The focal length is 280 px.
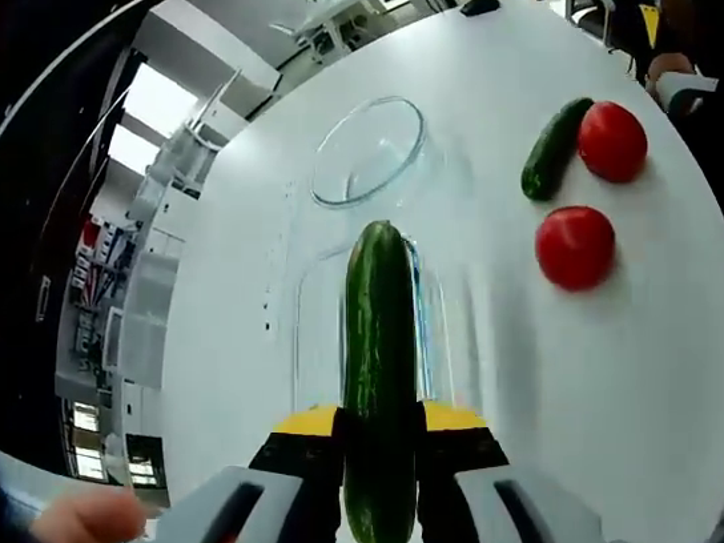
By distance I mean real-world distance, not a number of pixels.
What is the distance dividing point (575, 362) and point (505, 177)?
0.196m

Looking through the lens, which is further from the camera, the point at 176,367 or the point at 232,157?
the point at 232,157

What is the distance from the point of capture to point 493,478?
5.1 cm

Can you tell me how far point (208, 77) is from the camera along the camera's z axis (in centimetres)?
279.6

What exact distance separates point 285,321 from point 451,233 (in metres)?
0.250

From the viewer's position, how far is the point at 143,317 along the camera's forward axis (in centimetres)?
71.7

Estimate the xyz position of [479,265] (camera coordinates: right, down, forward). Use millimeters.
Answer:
(110, -5, 249)

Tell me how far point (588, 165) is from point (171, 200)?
8.213 feet

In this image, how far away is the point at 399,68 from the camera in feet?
1.455

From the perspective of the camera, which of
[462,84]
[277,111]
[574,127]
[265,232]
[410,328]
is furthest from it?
[277,111]

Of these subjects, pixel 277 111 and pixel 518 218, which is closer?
pixel 518 218

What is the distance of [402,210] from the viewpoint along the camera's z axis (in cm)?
32.3

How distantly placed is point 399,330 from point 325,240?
28.6 centimetres

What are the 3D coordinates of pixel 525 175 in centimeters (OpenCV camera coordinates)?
(15.0, -8.9, 21.7)

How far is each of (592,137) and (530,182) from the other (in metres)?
0.078

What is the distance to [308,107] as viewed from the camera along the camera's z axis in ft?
1.980

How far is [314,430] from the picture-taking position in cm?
8.5

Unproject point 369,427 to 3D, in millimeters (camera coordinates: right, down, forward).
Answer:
(2, 59, 95)

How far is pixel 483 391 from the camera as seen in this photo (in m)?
0.210

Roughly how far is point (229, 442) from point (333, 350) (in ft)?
0.974

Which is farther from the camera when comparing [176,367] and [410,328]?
[176,367]

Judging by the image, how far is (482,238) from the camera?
255mm

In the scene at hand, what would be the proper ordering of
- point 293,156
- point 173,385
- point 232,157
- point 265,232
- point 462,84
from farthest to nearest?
point 232,157 → point 173,385 → point 293,156 → point 265,232 → point 462,84
